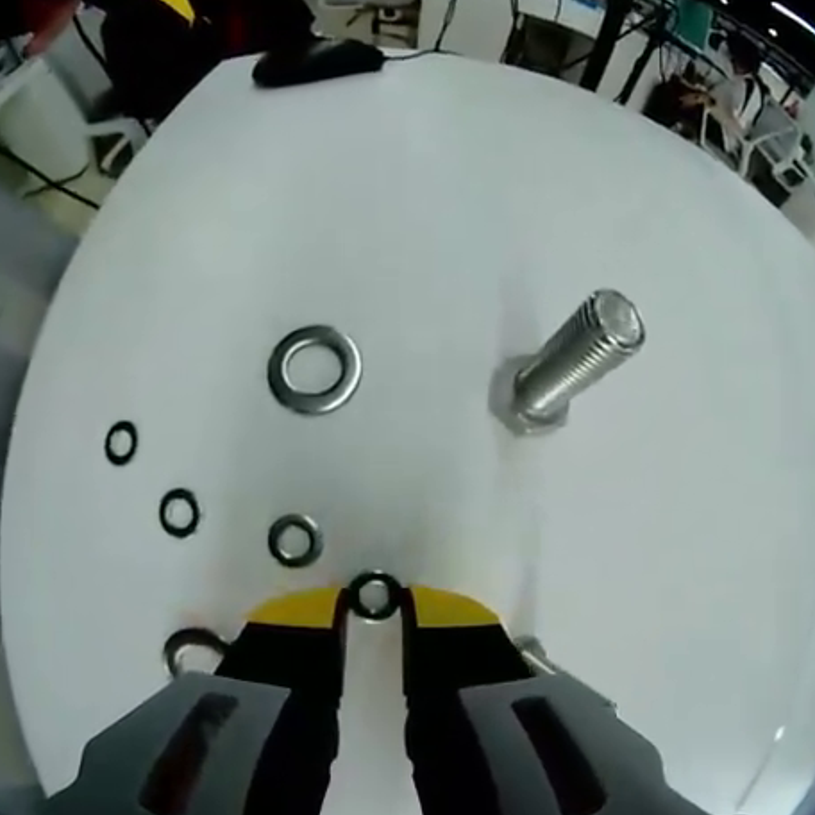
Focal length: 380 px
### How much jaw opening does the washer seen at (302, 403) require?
3.4 centimetres

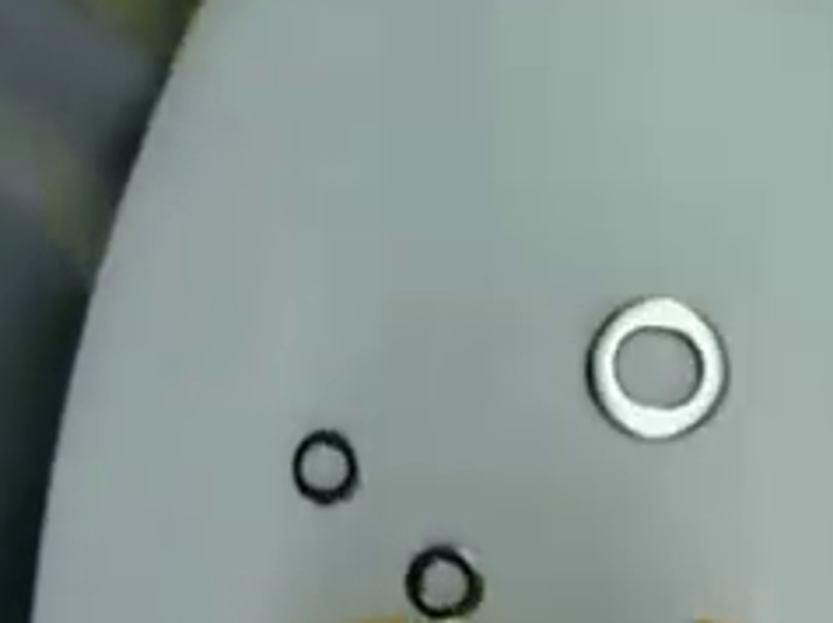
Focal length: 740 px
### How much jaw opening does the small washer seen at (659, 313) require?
3.4 centimetres

